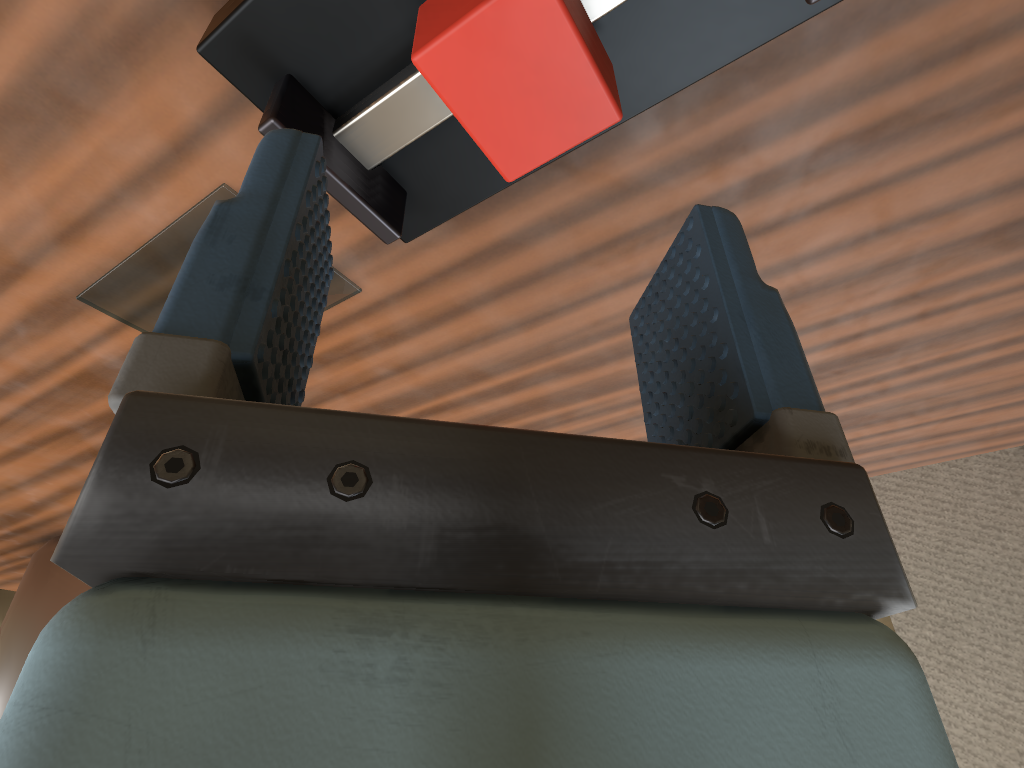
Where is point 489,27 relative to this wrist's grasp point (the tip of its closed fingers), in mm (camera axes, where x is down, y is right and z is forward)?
(-73, -4, 41)

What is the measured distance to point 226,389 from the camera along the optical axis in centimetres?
7.6

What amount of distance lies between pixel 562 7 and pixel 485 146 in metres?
0.050

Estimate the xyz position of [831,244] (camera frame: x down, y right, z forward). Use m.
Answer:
(-0.084, 0.193, 0.343)

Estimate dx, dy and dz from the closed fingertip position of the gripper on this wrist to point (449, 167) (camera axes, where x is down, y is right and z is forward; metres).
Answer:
(-0.068, -0.026, 0.135)

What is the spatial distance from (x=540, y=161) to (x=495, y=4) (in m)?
0.054

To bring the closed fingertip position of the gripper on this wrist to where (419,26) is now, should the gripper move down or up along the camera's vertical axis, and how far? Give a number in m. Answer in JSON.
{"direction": "up", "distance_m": 0.084}

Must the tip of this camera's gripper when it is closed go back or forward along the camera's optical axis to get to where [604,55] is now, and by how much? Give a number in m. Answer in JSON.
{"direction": "forward", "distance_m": 0.072}

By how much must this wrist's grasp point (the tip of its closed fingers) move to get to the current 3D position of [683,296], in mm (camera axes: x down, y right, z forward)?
(14, 38, -8)

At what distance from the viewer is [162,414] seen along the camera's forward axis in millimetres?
62

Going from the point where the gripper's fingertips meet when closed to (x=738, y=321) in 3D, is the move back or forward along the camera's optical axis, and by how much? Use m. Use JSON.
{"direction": "back", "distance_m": 0.027}

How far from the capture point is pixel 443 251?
0.344 meters

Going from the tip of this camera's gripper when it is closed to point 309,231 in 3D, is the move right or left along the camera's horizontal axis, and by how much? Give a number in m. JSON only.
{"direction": "left", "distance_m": 0.035}

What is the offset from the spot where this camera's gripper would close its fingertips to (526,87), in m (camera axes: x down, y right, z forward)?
(-0.064, 0.007, 0.056)

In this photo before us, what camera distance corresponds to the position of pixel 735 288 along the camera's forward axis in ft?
0.346

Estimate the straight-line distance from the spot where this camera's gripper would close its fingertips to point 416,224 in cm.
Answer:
17.6

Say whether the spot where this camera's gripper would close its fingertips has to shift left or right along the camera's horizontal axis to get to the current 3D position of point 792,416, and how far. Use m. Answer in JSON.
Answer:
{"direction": "right", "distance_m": 0.046}

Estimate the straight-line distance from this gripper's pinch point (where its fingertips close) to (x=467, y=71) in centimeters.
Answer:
8.5

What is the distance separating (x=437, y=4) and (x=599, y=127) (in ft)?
0.214

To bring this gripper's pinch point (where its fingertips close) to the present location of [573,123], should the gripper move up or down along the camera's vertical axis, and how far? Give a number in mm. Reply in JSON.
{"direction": "up", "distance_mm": 57}
